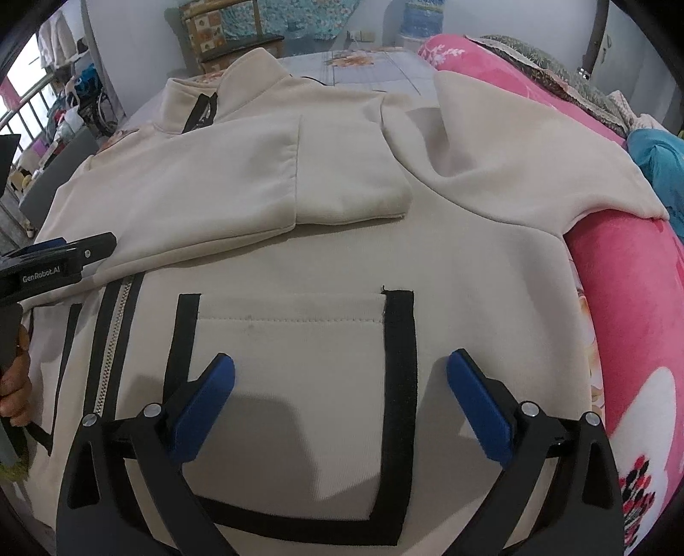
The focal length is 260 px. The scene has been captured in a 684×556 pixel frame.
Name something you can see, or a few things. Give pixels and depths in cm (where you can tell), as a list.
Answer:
- black-trimmed patch pocket [299, 385]: 10.2 cm
- pink plush blanket [632, 278]
- silver-toothed zip [114, 336]

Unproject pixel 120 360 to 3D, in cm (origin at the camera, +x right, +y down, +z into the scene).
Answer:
(-12.2, 4.3, 10.3)

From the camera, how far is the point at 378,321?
0.113 m

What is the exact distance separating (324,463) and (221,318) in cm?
8.0

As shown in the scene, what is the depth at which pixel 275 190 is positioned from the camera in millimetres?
131

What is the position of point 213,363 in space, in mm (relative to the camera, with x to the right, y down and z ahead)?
(-49, 32, 90)

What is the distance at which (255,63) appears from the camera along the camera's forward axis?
0.190 meters

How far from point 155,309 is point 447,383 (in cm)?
15.0

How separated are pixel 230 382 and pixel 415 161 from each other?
153mm

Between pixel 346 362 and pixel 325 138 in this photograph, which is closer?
pixel 346 362

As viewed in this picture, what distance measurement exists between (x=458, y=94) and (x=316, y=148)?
0.135 metres

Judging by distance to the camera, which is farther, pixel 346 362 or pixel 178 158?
pixel 178 158

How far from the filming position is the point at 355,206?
0.125 meters

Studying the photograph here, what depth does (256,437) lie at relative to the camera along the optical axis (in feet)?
0.300

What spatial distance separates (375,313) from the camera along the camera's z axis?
0.377 ft

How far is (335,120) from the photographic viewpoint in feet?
0.538

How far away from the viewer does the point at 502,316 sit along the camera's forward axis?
10.8cm

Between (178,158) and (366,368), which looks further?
(178,158)
